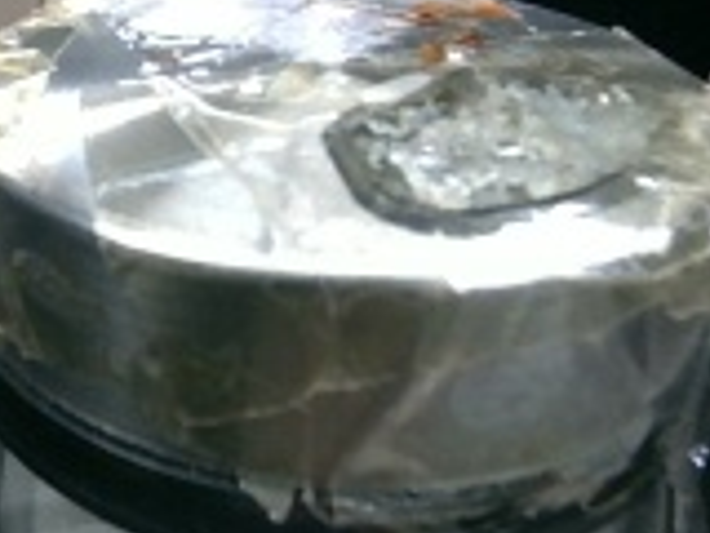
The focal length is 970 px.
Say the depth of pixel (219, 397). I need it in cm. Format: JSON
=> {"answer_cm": 6.2}
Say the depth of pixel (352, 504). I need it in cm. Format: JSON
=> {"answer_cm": 6.5}
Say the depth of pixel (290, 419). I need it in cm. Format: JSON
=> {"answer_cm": 6.2}
